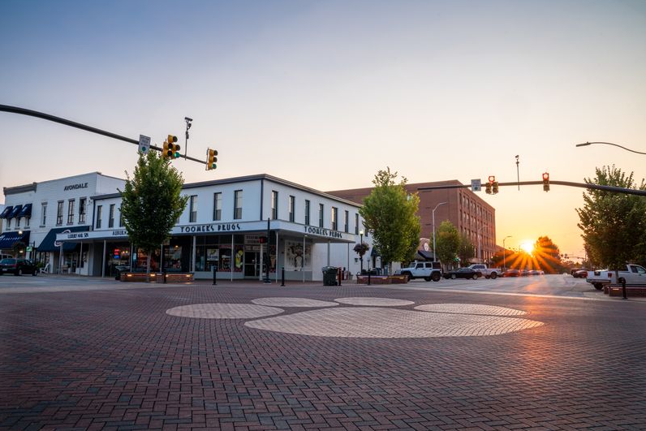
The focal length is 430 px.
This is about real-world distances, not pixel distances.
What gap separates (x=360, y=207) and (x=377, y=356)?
3634 cm

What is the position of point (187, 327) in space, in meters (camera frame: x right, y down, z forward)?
(-2.95, 2.43, 9.22)

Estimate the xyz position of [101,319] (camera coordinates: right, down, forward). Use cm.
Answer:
(-526, 247, 1010)

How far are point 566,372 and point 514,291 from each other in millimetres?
20799

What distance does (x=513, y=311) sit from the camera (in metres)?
13.7

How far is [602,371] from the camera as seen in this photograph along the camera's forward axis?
6095 millimetres

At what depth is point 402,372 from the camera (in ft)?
18.9

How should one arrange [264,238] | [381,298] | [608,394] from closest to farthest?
[608,394]
[381,298]
[264,238]

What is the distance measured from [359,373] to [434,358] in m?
1.62

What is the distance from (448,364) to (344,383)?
6.42ft

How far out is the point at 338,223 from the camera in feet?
143

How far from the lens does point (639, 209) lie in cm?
2597

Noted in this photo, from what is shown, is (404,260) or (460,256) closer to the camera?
(404,260)

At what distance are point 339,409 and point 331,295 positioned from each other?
46.5ft

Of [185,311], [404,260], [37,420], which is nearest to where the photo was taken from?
[37,420]

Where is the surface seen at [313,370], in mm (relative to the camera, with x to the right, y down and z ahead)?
(-127, 2125, 5826)

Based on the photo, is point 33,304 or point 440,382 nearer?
point 440,382

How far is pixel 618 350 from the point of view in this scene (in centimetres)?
768

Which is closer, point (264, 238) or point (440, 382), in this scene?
point (440, 382)

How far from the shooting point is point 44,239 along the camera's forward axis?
46692mm

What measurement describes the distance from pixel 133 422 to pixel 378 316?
28.1 ft

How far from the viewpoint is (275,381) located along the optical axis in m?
5.24

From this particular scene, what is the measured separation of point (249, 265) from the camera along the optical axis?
35.7 metres
